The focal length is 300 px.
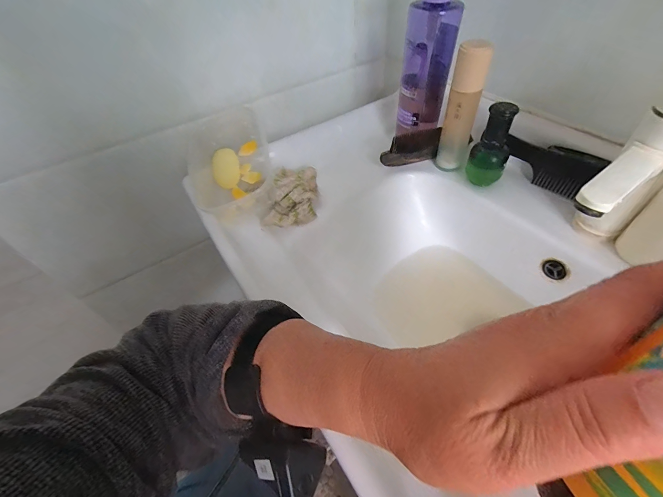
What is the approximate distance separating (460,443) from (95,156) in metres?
0.556

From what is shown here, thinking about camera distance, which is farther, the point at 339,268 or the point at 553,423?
the point at 339,268

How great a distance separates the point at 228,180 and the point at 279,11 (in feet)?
0.953

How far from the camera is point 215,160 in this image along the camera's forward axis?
44.7 centimetres

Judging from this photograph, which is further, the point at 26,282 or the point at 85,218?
the point at 26,282

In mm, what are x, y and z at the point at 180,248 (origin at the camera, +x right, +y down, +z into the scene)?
(-309, -1, 622)

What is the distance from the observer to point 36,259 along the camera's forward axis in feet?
1.595

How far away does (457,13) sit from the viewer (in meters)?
0.392

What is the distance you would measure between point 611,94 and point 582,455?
0.499 meters

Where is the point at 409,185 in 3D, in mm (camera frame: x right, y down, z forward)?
(121, -99, 474)

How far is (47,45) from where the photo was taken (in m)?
0.214

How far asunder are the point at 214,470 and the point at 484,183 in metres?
0.592

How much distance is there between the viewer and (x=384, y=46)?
0.593 metres

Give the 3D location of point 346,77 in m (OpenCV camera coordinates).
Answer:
(0.030, -0.334, 0.594)

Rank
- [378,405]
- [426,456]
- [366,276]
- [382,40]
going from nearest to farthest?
[426,456]
[378,405]
[366,276]
[382,40]

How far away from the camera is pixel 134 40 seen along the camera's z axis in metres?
0.336

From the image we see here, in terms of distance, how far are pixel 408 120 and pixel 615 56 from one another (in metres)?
0.261

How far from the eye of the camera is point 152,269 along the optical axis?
61.5cm

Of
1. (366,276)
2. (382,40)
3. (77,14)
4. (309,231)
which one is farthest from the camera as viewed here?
(382,40)

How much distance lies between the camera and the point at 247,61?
0.497 metres

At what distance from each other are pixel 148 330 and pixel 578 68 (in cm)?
59.6

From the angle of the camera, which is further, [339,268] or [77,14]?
[339,268]

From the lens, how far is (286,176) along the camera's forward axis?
0.439 meters
